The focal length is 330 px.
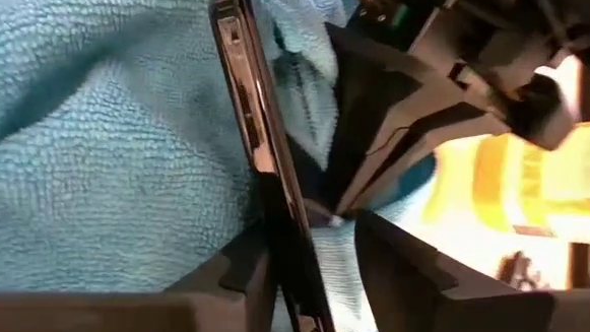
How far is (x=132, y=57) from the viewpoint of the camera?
10.7 centimetres

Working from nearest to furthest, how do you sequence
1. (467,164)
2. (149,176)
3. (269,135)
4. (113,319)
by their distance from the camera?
(113,319) < (269,135) < (149,176) < (467,164)

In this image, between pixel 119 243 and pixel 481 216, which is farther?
pixel 481 216

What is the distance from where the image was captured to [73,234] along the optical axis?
0.315 ft

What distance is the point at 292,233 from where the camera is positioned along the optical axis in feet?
0.289

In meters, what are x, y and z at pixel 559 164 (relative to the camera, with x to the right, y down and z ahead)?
(0.167, -0.001, 0.207)

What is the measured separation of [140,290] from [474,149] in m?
0.245

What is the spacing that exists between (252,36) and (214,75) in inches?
1.51

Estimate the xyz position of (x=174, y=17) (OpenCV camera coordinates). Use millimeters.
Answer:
(-40, -49, 109)

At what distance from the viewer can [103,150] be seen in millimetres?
100

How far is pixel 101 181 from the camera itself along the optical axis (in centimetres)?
9.9

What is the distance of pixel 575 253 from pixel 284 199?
471 mm

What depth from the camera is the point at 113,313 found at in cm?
3.4

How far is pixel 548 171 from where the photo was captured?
21.1cm

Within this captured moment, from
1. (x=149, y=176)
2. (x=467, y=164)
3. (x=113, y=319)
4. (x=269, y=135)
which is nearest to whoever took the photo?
(x=113, y=319)

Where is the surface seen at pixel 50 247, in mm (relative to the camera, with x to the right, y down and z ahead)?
(-70, 23, 92)

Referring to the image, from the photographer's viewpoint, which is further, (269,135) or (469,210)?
(469,210)

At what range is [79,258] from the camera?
0.314ft

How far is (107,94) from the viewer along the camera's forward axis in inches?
3.98

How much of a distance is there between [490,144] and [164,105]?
234 millimetres

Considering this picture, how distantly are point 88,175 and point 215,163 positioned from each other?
0.039 m

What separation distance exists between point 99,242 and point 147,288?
0.072 feet

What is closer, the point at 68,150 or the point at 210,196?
the point at 68,150
